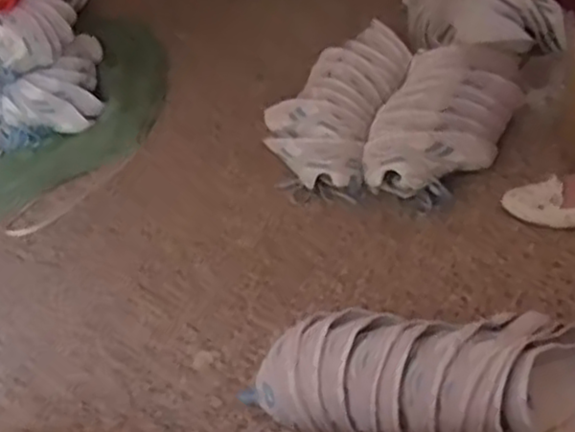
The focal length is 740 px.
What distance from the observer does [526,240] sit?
1172 mm

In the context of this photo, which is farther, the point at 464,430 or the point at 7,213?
the point at 7,213

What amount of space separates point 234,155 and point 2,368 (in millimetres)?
568

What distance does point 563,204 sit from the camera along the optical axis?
1165 millimetres

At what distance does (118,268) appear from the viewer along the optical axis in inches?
51.48

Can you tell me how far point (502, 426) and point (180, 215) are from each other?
0.728m

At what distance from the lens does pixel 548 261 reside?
1.137 meters

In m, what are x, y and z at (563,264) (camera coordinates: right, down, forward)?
(0.424, 0.075, 1.122)

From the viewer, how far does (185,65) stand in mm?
1751

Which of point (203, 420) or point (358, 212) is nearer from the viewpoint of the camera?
point (203, 420)

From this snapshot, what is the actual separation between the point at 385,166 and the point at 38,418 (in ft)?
2.205

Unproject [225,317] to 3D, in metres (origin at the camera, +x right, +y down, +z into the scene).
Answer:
(-0.097, 0.160, 1.184)

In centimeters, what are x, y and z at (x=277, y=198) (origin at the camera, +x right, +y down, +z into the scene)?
(-1.8, -3.2, 135.8)

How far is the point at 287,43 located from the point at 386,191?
1.722 feet

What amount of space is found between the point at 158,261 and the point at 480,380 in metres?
0.623

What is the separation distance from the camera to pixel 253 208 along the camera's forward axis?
135.1 cm

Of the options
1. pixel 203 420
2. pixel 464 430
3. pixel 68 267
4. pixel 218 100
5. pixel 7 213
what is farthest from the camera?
pixel 218 100

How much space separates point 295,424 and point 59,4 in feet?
3.546

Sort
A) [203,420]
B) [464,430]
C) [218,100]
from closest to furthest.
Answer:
[464,430] < [203,420] < [218,100]

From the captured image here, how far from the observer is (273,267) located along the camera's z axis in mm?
1239

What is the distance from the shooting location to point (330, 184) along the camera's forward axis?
1314 millimetres

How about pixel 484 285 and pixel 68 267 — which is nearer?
pixel 484 285

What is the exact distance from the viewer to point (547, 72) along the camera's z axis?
1.347 meters
